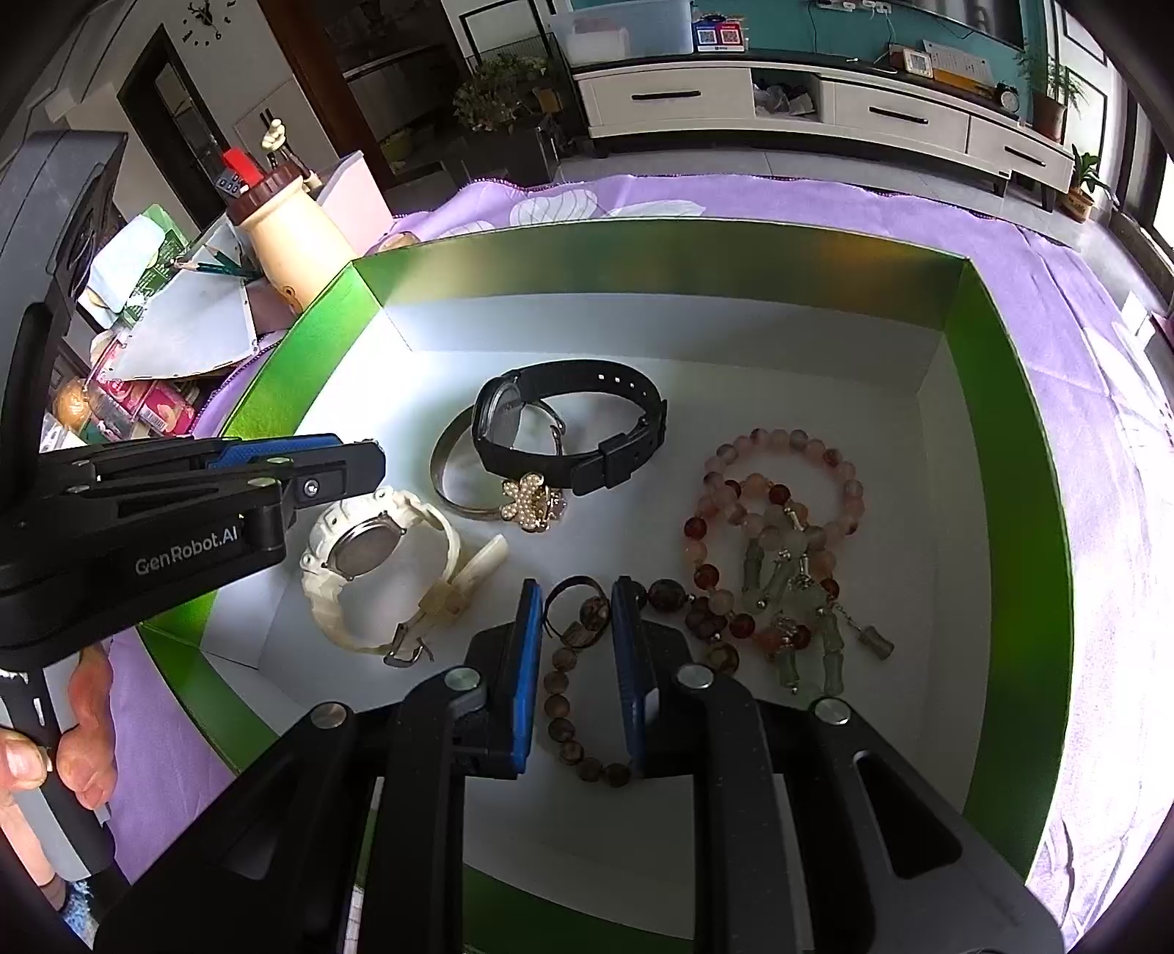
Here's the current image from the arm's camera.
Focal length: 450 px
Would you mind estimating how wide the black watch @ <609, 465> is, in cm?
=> roughly 7.0 cm
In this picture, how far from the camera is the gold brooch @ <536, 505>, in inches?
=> Estimated at 6.2 in.
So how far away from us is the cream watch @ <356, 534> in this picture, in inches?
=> It's about 5.9 in away.
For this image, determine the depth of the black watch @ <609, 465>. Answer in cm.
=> Maybe 15.4 cm.
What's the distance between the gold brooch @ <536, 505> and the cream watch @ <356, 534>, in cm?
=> The distance is about 6.7 cm.
